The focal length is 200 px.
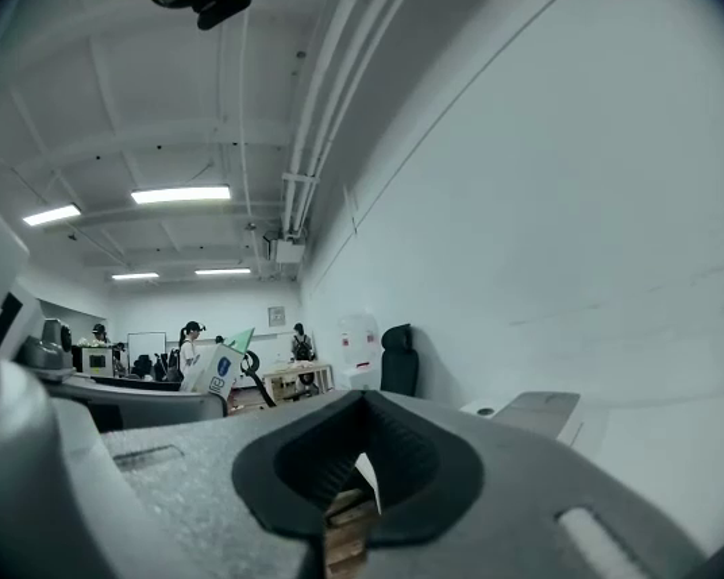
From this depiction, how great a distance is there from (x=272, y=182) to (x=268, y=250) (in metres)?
1.319

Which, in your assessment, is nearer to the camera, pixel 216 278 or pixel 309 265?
pixel 309 265

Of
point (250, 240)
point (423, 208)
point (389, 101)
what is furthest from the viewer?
point (250, 240)

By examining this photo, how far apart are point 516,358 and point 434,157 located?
1.065m

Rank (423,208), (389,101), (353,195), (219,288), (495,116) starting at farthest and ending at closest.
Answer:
1. (219,288)
2. (353,195)
3. (389,101)
4. (423,208)
5. (495,116)

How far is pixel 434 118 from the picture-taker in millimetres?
919

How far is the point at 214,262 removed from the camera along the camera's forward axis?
4.087 meters

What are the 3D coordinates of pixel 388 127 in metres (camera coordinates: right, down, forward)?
(0.203, -1.277, 1.339)

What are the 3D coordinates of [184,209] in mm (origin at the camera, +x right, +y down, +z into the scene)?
(-2967, -1323, 2633)

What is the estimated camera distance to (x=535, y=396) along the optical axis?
453 mm

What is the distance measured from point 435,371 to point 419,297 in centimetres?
43.3

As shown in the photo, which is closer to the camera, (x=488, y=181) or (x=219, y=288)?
(x=488, y=181)

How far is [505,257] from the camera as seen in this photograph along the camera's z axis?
0.674 meters

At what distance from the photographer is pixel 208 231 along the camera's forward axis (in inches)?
130.41

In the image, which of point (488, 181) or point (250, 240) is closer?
point (488, 181)

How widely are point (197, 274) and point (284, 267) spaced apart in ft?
7.413

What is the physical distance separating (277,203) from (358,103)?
2.059 meters

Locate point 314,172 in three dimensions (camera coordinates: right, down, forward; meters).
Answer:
(-0.498, -1.212, 1.895)

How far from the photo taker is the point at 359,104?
5.768 feet

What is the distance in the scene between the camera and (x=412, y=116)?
1.077 meters

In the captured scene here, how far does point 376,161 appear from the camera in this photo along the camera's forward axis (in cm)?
154.8

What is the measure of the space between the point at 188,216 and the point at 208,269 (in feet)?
4.685

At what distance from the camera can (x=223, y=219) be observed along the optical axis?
123.75 inches
